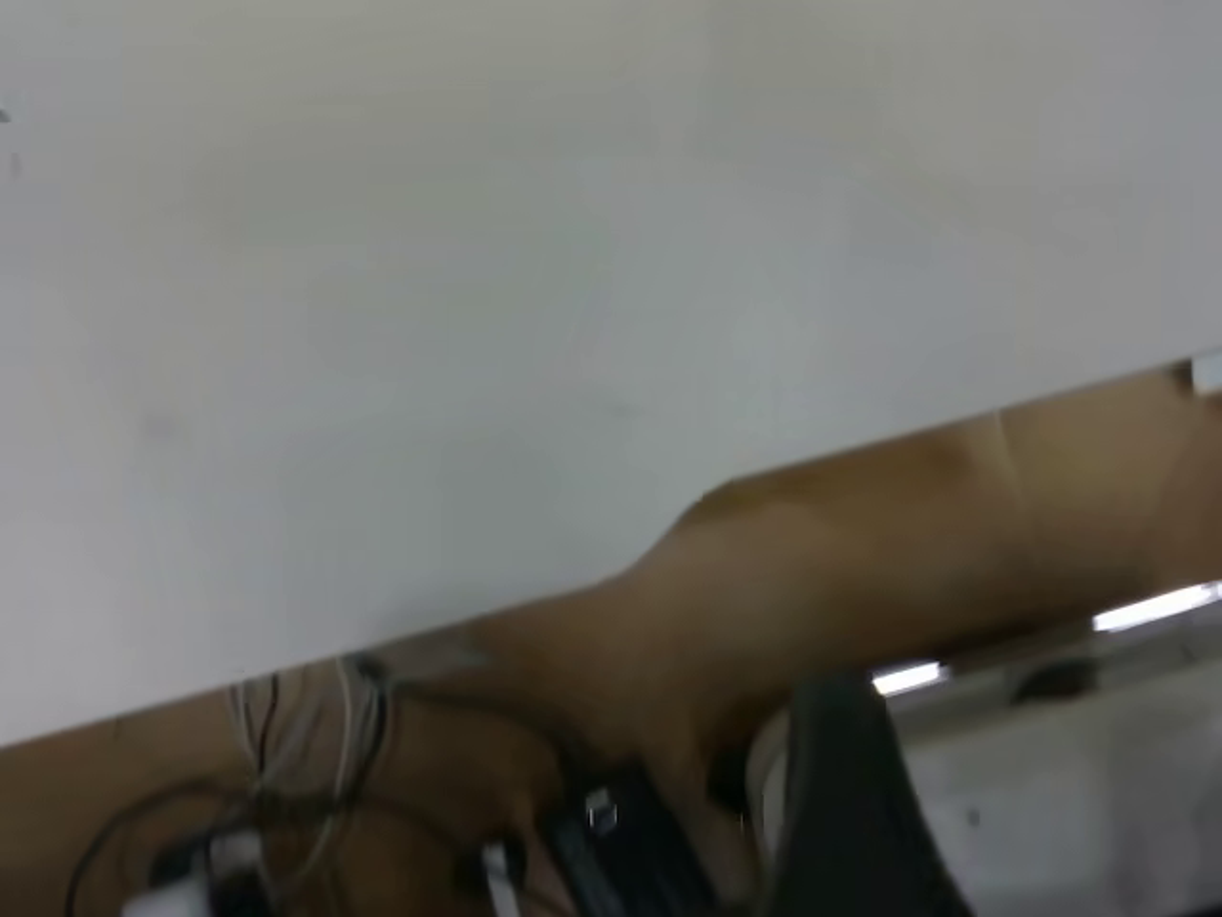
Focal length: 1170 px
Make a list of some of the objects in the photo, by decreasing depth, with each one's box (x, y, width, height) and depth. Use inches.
1. black cable: [346, 682, 44, 118], 35.8 in
2. white cable: [355, 678, 25, 77], 35.6 in
3. white cable: [254, 695, 69, 96], 35.6 in

